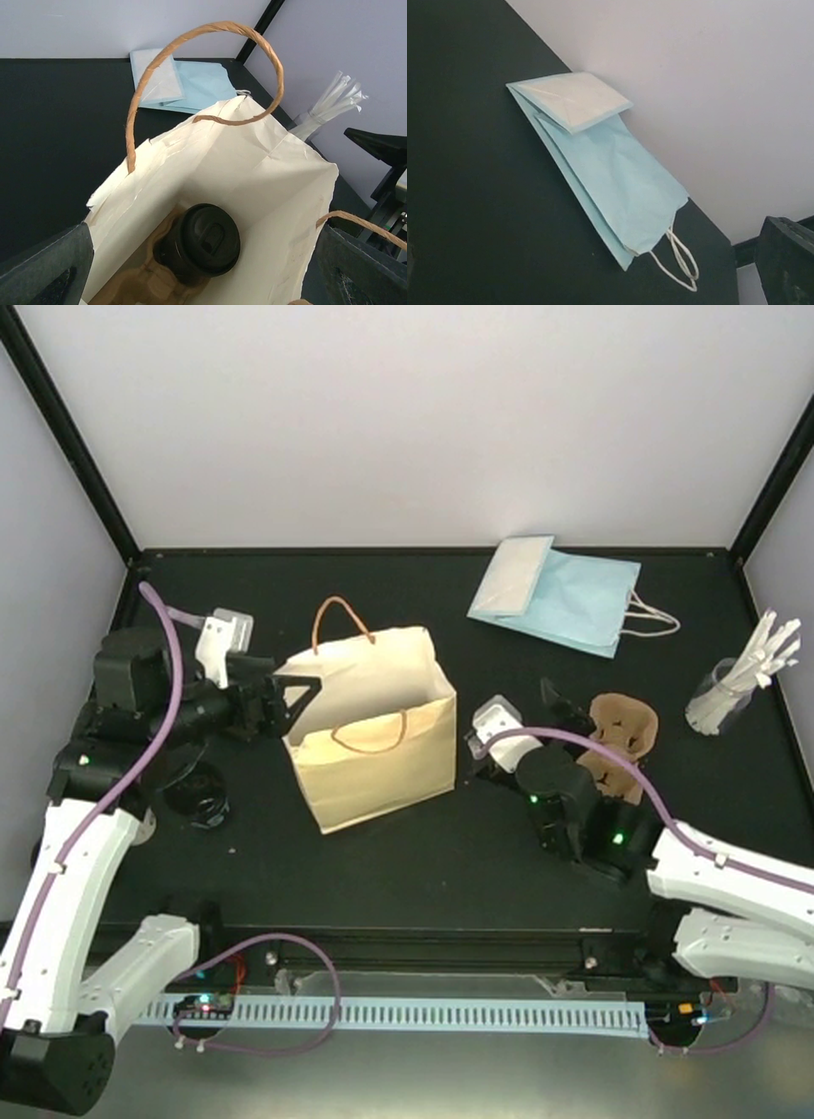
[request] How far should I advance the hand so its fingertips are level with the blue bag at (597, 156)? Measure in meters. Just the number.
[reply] 0.346
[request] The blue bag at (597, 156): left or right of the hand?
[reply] right
